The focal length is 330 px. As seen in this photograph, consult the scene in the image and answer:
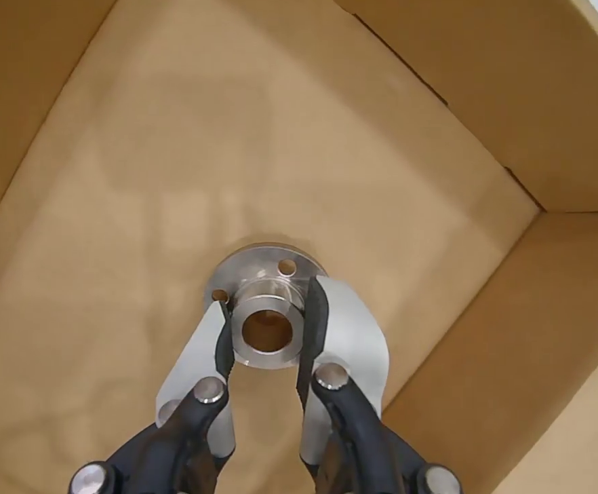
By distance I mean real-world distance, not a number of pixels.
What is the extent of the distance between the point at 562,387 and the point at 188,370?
0.430 feet

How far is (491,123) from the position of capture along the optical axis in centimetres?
14.2

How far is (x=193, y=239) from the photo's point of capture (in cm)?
13.9

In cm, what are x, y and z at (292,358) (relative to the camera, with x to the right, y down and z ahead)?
(-0.3, 4.5, 12.4)

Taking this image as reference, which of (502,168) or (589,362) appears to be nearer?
(589,362)

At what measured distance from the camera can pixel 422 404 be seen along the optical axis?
0.510 feet

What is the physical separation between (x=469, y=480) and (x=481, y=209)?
115 millimetres

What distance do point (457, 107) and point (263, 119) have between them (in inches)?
3.29

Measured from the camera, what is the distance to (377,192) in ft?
0.48

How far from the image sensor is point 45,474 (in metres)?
0.14

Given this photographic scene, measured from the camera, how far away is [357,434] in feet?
0.23

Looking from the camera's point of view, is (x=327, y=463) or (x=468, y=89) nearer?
(x=327, y=463)

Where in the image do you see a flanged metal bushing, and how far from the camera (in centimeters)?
(258, 269), 12.9 centimeters

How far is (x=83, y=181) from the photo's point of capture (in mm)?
130

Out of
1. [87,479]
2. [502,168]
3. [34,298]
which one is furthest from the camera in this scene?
[502,168]

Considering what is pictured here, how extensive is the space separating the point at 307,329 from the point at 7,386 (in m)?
0.15

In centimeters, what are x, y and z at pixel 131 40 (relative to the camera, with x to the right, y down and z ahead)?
(-6.4, -7.8, 12.5)

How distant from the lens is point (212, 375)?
0.09 metres
